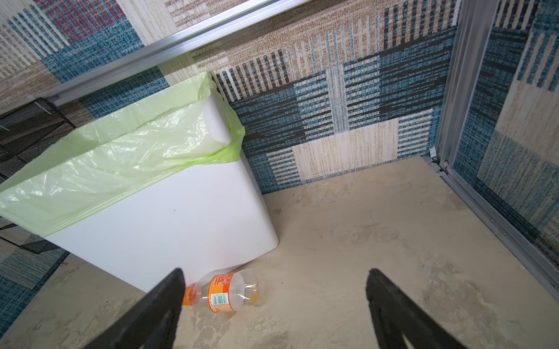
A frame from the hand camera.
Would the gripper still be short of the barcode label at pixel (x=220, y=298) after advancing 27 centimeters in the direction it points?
no

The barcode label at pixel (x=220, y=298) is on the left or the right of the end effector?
Confirmed: left.

